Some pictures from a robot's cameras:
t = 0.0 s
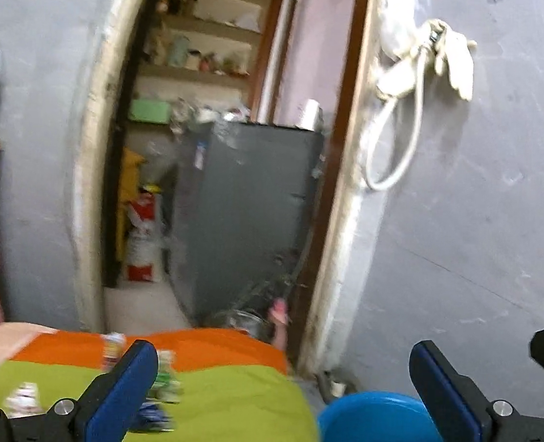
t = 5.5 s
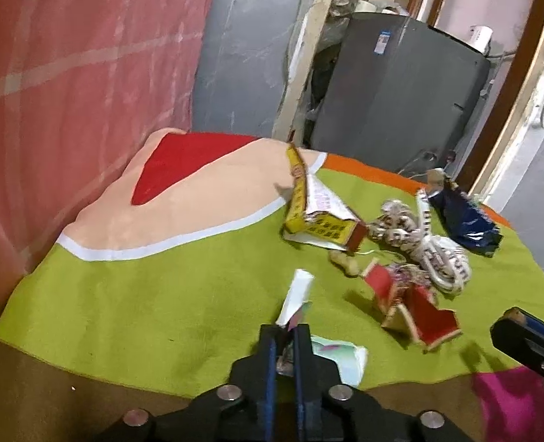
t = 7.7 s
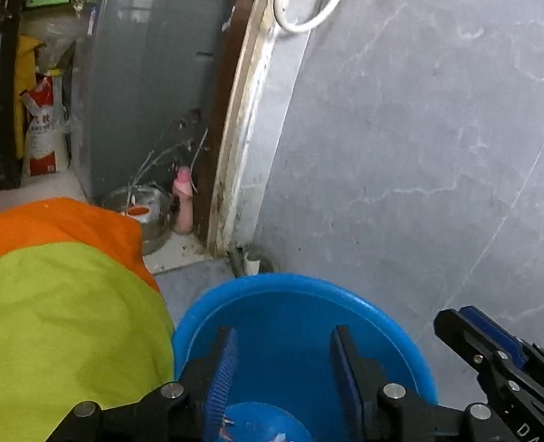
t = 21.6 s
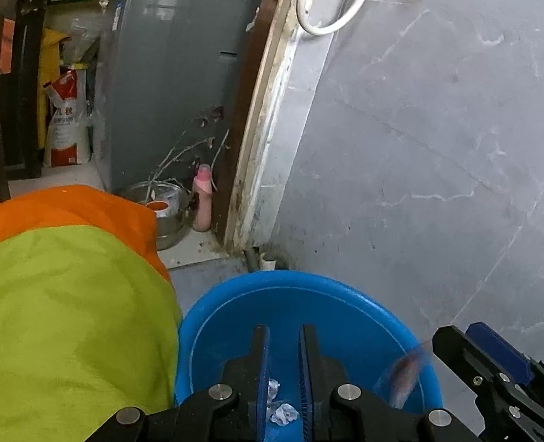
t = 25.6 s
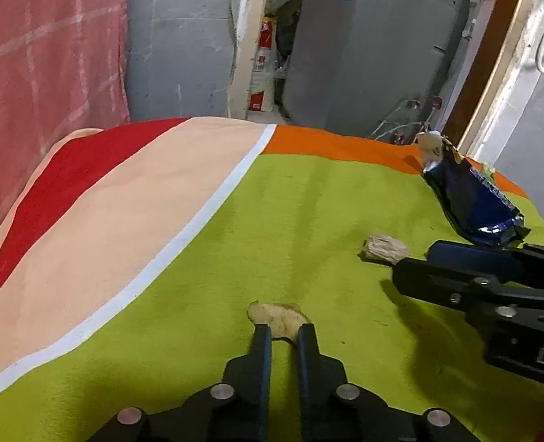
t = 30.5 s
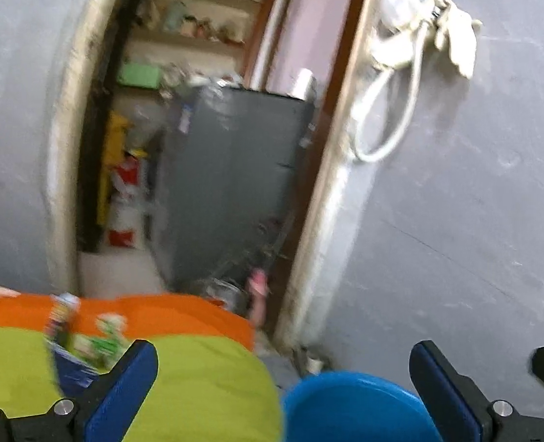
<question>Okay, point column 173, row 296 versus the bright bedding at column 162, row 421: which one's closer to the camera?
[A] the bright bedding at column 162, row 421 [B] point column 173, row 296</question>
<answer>[A]</answer>
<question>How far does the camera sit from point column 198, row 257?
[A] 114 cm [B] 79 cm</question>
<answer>[A]</answer>
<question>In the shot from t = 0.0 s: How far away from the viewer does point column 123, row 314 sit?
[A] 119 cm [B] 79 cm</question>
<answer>[A]</answer>
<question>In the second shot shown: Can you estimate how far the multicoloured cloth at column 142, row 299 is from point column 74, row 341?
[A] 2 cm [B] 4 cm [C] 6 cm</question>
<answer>[B]</answer>
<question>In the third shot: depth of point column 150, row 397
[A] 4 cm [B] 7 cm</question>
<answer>[B]</answer>
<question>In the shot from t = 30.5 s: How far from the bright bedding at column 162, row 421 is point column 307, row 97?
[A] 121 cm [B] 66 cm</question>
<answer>[A]</answer>
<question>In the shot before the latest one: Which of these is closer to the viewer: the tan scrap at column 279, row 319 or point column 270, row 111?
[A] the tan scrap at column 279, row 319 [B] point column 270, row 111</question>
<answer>[A]</answer>
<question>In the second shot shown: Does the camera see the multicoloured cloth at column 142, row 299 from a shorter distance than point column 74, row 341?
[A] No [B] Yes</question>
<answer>[A]</answer>
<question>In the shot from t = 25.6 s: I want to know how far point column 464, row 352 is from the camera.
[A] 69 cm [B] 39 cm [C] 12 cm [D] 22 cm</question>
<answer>[C]</answer>
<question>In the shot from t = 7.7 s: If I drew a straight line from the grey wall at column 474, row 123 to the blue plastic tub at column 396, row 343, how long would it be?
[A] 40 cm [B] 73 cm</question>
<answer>[A]</answer>
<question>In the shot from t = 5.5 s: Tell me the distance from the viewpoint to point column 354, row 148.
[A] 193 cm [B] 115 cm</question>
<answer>[B]</answer>
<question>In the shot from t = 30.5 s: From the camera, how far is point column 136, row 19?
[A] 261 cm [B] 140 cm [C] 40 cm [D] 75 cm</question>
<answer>[B]</answer>
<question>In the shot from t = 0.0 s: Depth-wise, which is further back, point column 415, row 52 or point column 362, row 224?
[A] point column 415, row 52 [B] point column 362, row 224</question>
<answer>[B]</answer>
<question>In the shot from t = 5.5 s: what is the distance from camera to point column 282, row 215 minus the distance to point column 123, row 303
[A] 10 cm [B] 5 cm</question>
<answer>[A]</answer>
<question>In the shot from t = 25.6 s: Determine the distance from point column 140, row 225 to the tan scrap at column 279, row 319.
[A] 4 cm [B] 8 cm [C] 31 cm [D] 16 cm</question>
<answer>[B]</answer>
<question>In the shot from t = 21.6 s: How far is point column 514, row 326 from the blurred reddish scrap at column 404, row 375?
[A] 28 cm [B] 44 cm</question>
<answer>[B]</answer>
